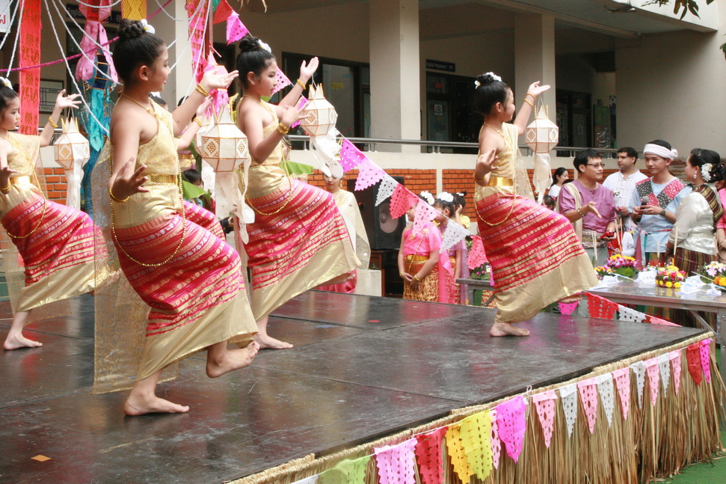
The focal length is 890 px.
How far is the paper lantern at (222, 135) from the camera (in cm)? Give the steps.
Opposite edges: (223, 108), (248, 158)
True span ≈ 24.7 cm
Span in the image = √((248 - 223)² + (158 - 108)²) = 56 px
Distance from the camera = focal length · true span / span in the image = 890 · 24.7 / 56 = 392.6 cm
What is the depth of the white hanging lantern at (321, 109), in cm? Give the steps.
Opposite edges: (318, 83), (318, 135)
True span ≈ 27.4 cm
Span in the image = 135 - 83 = 52 px
Distance from the camera = focal length · true span / span in the image = 890 · 27.4 / 52 = 469.0 cm
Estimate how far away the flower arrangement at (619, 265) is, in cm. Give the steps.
Opposite edges: (595, 268), (637, 270)
True span ≈ 32.3 cm
Span in the image = √((637 - 595)² + (270 - 268)²) = 42 px
Distance from the camera = focal length · true span / span in the image = 890 · 32.3 / 42 = 684.5 cm
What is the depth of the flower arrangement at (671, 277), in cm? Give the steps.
Opposite edges: (656, 275), (686, 275)
True span ≈ 19.4 cm
Span in the image = 686 - 656 = 30 px
Distance from the camera = focal length · true span / span in the image = 890 · 19.4 / 30 = 575.5 cm
